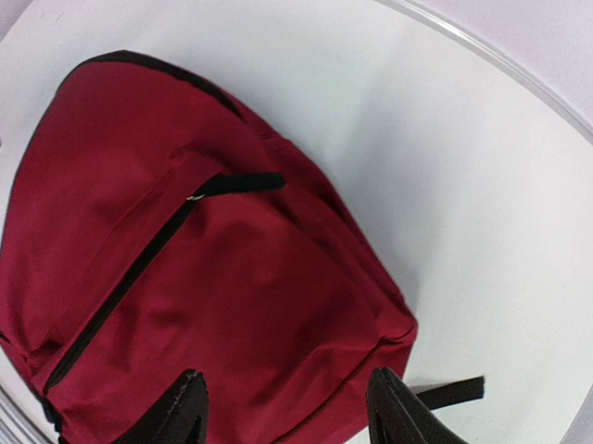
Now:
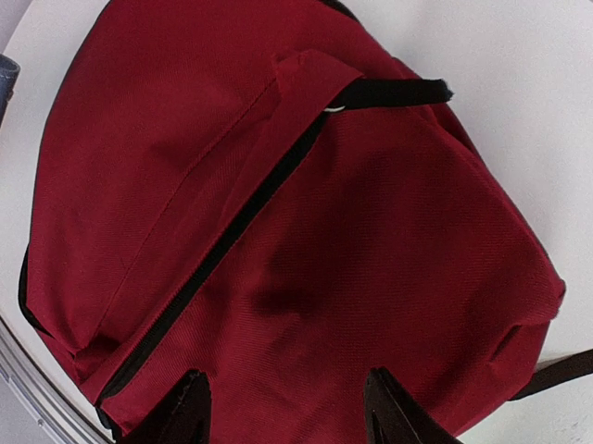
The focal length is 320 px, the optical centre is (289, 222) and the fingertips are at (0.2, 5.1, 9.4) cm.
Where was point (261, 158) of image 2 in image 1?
[154, 226]
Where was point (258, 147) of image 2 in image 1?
[152, 218]
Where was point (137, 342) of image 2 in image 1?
[75, 342]
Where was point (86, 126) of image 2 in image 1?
[46, 182]
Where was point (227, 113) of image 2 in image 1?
[143, 185]
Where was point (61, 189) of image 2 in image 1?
[25, 227]
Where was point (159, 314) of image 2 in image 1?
[91, 323]
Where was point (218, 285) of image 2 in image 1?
[130, 305]
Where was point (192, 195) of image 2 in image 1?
[116, 243]
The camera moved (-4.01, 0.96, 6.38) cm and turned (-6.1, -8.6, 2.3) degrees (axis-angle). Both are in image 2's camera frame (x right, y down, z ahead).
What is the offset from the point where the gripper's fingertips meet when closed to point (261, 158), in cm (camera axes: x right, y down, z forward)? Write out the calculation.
Match in image 1: (154, 226)
Lens distortion: too large to triangulate
Estimated depth ≈ 11.3 cm
Right of the camera = (x - centre x) · depth / focal length = (261 - 289) · 11.3 / 320 = -1.0 cm
Down from the camera = (y - centre y) · depth / focal length = (158 - 222) · 11.3 / 320 = -2.3 cm
From the fingertips = (right, down, depth) - fingertips = (-1.0, -2.3, 11.3) - (0.2, 5.1, 9.4) = (-1.2, -7.4, 1.9) cm
Between the fingers? no
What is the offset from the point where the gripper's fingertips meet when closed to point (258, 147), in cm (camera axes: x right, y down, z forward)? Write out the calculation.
Match in image 1: (152, 218)
Lens distortion: too large to triangulate
Estimated depth ≈ 11.4 cm
Right of the camera = (x - centre x) · depth / focal length = (258 - 289) · 11.4 / 320 = -1.1 cm
Down from the camera = (y - centre y) · depth / focal length = (147 - 222) · 11.4 / 320 = -2.7 cm
From the fingertips = (right, down, depth) - fingertips = (-1.1, -2.7, 11.4) - (0.2, 5.1, 9.4) = (-1.3, -7.8, 2.0) cm
Between the fingers? no
